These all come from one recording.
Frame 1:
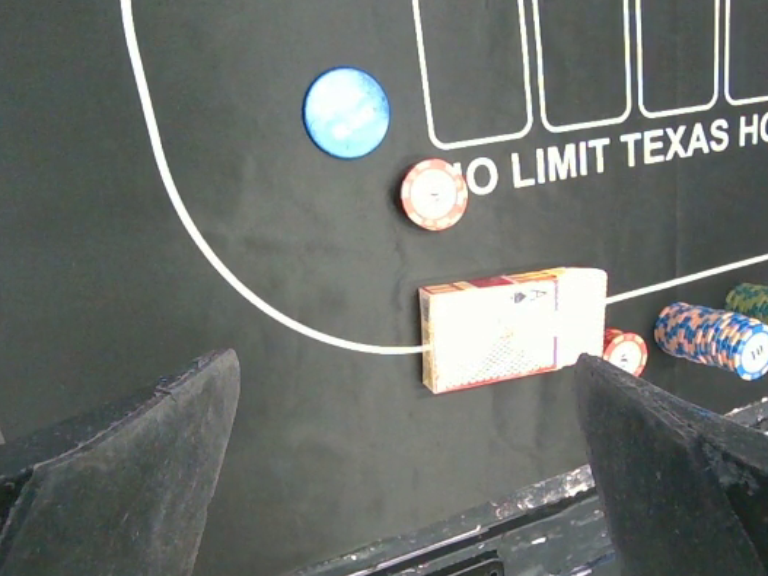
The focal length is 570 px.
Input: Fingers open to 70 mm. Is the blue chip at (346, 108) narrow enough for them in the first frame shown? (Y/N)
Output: Y
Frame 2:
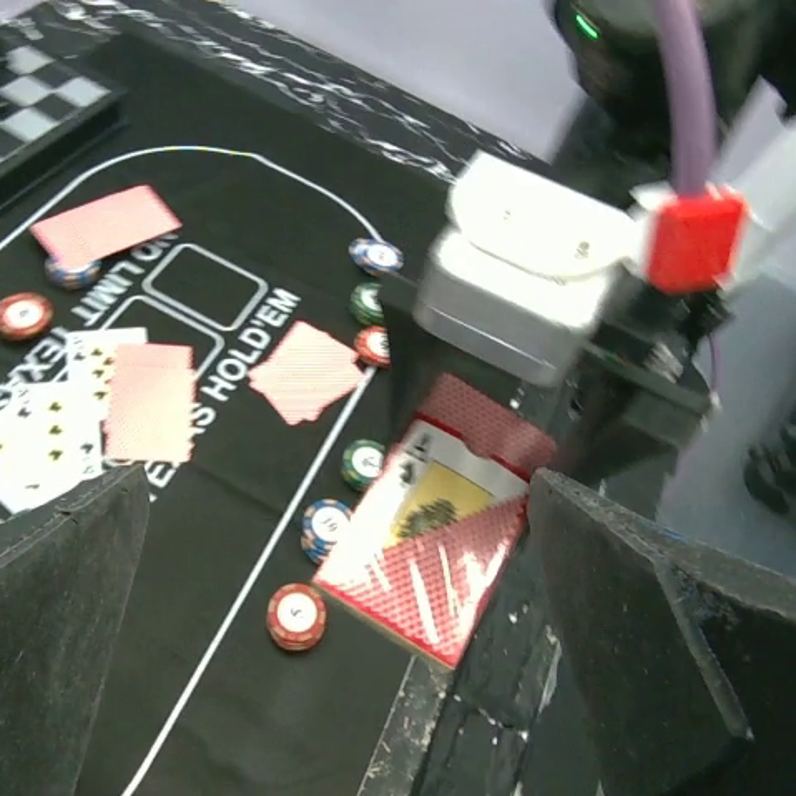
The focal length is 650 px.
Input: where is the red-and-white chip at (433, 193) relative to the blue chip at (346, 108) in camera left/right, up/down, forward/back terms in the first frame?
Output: 49 mm right; 44 mm down; 21 mm forward
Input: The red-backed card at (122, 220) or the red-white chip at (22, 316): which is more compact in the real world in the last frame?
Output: the red-white chip
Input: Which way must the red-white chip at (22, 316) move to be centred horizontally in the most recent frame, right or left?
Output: right
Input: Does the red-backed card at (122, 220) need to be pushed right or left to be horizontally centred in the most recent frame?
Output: right
